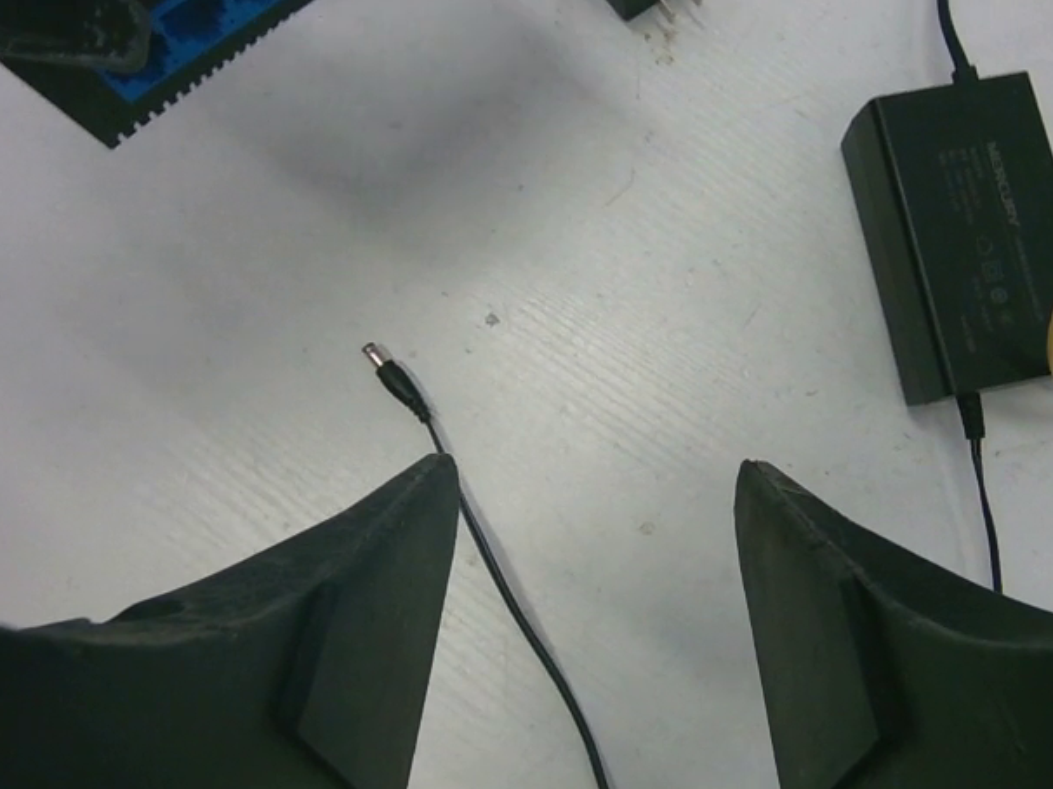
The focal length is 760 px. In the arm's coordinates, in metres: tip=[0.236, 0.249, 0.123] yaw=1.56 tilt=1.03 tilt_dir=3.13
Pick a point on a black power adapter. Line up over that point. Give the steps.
Black power adapter: at (972, 226)
Going straight down, the gripper lands at: (599, 484)
Offset right in the picture ≈ 0.123 m
Offset up in the picture ≈ 0.084 m
Picture right, in the arm's axes = (cos(yaw), sin(yaw)) = (cos(1.56), sin(1.56)) = (0.011, 1.000)
Picture up, in the arm's axes = (-sin(yaw), cos(yaw)) = (-1.000, 0.011)
Move = offset right * picture right + offset up * picture up = 0.123 * (0.011, 1.000) + 0.084 * (-1.000, 0.011) = (-0.083, 0.124) m
Target = tip + move = (0.236, 0.249) + (-0.083, 0.124) = (0.153, 0.373) m
Distance to move = sqrt((-0.083)^2 + 0.124^2) = 0.149 m
Already lined up (within 0.02 m)? 0.149 >= 0.02, so no
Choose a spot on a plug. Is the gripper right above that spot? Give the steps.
Plug: at (384, 362)
Going straight down, the gripper lands at: (599, 484)
Offset right in the picture ≈ -0.077 m
Offset up in the picture ≈ 0.043 m
Picture right, in the arm's axes = (cos(yaw), sin(yaw)) = (cos(1.56), sin(1.56)) = (0.011, 1.000)
Picture up, in the arm's axes = (-sin(yaw), cos(yaw)) = (-1.000, 0.011)
Move = offset right * picture right + offset up * picture up = -0.077 * (0.011, 1.000) + 0.043 * (-1.000, 0.011) = (-0.044, -0.077) m
Target = tip + move = (0.236, 0.249) + (-0.044, -0.077) = (0.192, 0.172) m
Distance to move = sqrt((-0.044)^2 + (-0.077)^2) = 0.089 m
Lined up (within 0.02 m)? 0.089 >= 0.02, so no
